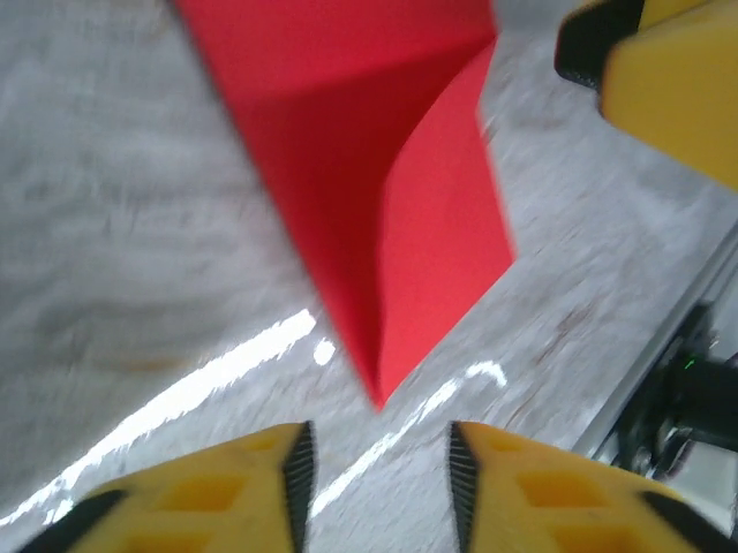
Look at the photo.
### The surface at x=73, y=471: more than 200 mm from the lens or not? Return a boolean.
false

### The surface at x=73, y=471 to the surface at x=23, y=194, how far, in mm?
roughly 59 mm

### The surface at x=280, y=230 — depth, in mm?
roughly 123 mm

